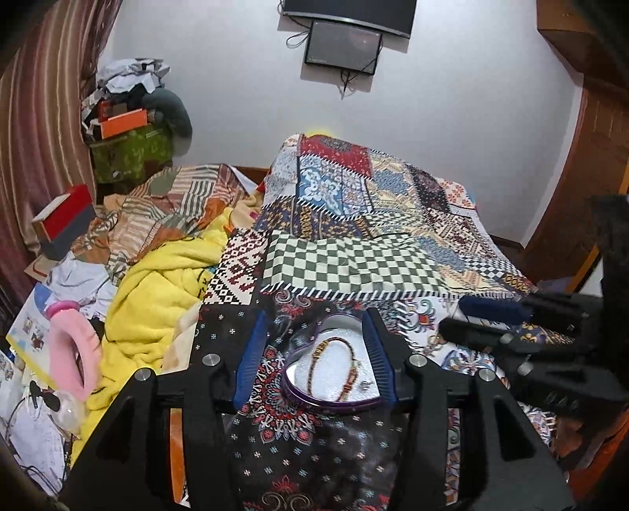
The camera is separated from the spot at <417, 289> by 300 millimeters.
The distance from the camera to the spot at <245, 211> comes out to 551 millimeters.
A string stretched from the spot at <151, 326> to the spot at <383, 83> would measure 1540 millimeters.
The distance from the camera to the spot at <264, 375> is 217 millimeters.
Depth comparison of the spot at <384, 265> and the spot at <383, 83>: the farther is the spot at <383, 83>.
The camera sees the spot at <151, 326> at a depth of 269 millimeters.
